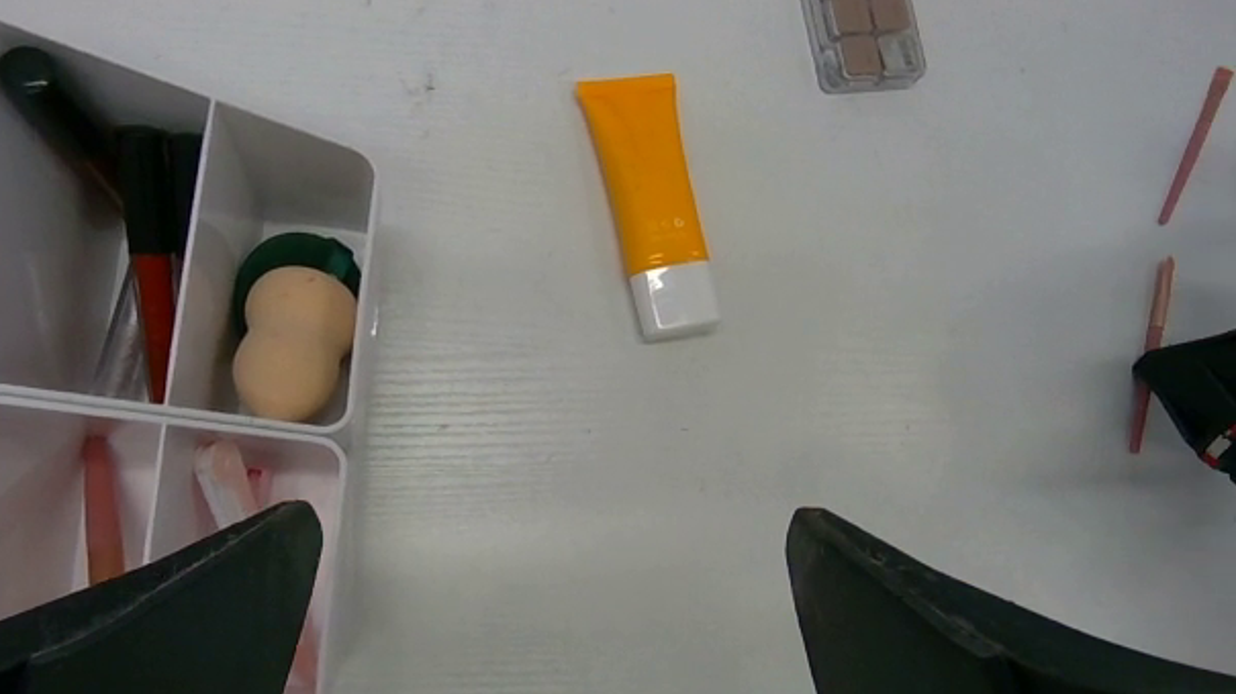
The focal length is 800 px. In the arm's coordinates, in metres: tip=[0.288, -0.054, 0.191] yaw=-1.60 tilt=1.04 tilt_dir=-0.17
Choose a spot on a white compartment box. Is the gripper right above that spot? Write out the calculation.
White compartment box: pixel (29, 248)
Where the gripper would land: (465, 530)
Offset right in the image: about -0.135 m
Offset up in the image: about 0.080 m
Image right, in the arm's axes = (cos(yaw), sin(yaw)) = (cos(-1.60), sin(-1.60)) = (-0.029, -1.000)
Image up, in the arm's axes = (-sin(yaw), cos(yaw)) = (1.000, -0.029)
Move = offset right * image right + offset up * image up = -0.135 * (-0.029, -1.000) + 0.080 * (1.000, -0.029) = (0.084, 0.133) m
New position = tip + move = (0.288, -0.054) + (0.084, 0.133) = (0.372, 0.079) m
Distance to move = sqrt(0.084^2 + 0.133^2) = 0.157 m
Lined up (within 0.02 m)? 0.157 >= 0.02, so no
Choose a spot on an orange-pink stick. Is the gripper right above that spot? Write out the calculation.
Orange-pink stick: pixel (1173, 196)
Where the gripper would land: (465, 530)
Offset right in the image: about 0.364 m
Offset up in the image: about 0.175 m
Image right, in the arm's axes = (cos(yaw), sin(yaw)) = (cos(-1.60), sin(-1.60)) = (-0.029, -1.000)
Image up, in the arm's axes = (-sin(yaw), cos(yaw)) = (1.000, -0.029)
Move = offset right * image right + offset up * image up = 0.364 * (-0.029, -1.000) + 0.175 * (1.000, -0.029) = (0.164, -0.369) m
New position = tip + move = (0.288, -0.054) + (0.164, -0.369) = (0.452, -0.423) m
Distance to move = sqrt(0.164^2 + (-0.369)^2) = 0.404 m
Lined up (within 0.02 m)? 0.404 >= 0.02, so no
